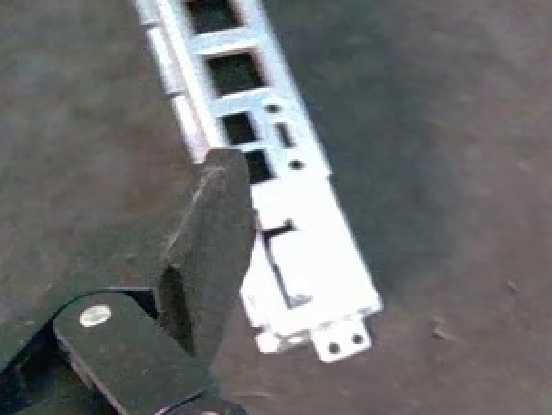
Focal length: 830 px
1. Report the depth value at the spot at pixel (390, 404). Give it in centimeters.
22.9
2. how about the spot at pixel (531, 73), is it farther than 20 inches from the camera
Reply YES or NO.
NO
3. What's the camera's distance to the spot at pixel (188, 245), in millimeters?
131
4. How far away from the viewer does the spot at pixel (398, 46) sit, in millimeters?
276
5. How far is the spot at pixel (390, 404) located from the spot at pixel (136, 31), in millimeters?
140
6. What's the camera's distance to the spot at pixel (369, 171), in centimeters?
25.4
